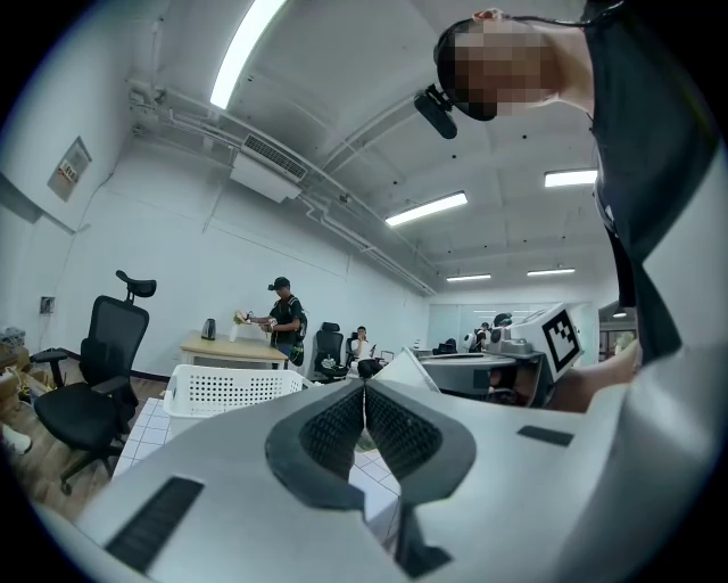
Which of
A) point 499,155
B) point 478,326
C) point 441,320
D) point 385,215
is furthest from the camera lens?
point 441,320

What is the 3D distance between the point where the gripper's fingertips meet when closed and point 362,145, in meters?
2.832

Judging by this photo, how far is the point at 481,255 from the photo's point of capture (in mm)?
4107

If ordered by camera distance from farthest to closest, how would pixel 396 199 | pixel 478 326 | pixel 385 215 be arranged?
pixel 478 326 → pixel 385 215 → pixel 396 199

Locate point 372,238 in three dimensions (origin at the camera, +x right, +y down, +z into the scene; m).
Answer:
(0.202, -1.210, 3.780)

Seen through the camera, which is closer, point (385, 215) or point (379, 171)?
point (379, 171)

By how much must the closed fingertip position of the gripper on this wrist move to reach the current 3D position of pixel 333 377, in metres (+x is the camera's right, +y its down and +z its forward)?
(-0.503, 1.373, 2.559)

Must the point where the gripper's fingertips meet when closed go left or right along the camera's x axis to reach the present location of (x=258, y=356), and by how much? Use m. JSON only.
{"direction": "left", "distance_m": 1.013}

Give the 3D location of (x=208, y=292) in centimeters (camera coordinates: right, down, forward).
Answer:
(-208.5, 0.1, 185.5)

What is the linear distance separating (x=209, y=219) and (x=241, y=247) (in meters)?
0.627

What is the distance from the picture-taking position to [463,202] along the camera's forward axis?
185.9 cm

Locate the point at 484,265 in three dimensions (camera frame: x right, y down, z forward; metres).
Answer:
(3.741, -0.813, 4.678)

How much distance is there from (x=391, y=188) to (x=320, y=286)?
2242 millimetres

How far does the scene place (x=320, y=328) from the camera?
122.41 inches

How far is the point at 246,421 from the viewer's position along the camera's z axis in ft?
0.203

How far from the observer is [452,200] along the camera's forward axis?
189.9cm

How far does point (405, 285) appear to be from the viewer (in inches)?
211.77

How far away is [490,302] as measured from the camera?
4.336 metres

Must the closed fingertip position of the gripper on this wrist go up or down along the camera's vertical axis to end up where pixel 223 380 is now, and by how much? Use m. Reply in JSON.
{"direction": "down", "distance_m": 0.194}

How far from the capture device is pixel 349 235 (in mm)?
3146

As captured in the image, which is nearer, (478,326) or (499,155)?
(499,155)

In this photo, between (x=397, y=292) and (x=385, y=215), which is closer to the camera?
(x=385, y=215)

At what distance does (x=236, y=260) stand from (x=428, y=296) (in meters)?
5.547

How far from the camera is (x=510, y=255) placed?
3904mm

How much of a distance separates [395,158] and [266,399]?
3064mm

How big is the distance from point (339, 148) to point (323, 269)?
6.747 ft

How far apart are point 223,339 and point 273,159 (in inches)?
89.42
